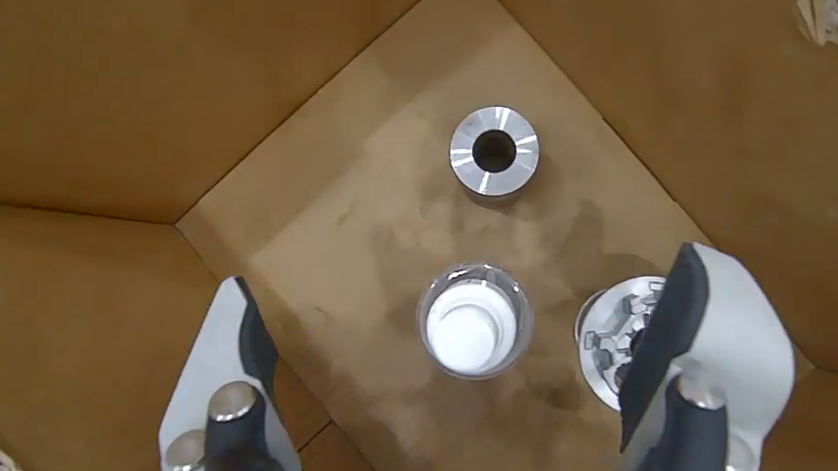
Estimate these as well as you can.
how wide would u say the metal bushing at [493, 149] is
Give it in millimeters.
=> 40 millimeters
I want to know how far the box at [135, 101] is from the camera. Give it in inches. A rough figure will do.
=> 7 inches
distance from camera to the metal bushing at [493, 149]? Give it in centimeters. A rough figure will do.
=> 21 centimeters
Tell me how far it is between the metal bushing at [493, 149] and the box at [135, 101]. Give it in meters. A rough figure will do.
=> 0.15 meters
